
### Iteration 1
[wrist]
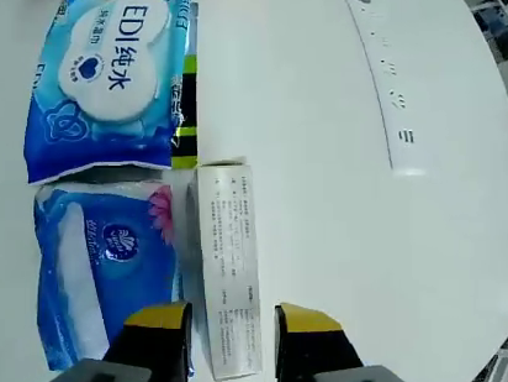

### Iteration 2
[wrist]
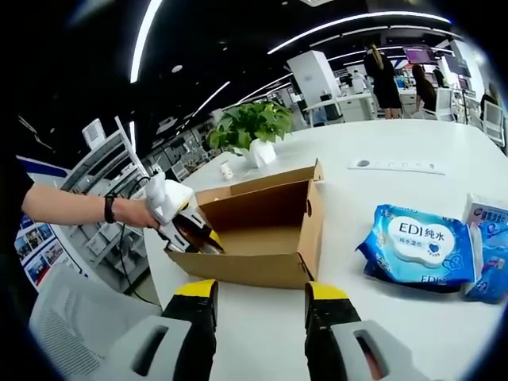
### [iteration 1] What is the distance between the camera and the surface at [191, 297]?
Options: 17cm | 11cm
17cm

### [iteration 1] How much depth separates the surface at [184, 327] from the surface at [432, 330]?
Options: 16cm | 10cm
16cm

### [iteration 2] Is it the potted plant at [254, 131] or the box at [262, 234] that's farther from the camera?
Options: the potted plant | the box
the potted plant

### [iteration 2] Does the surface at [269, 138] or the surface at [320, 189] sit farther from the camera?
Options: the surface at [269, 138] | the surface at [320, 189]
the surface at [269, 138]

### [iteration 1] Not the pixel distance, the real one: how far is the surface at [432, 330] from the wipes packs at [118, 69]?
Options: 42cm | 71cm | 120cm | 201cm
42cm

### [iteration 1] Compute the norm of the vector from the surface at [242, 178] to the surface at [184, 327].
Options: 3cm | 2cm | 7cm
7cm

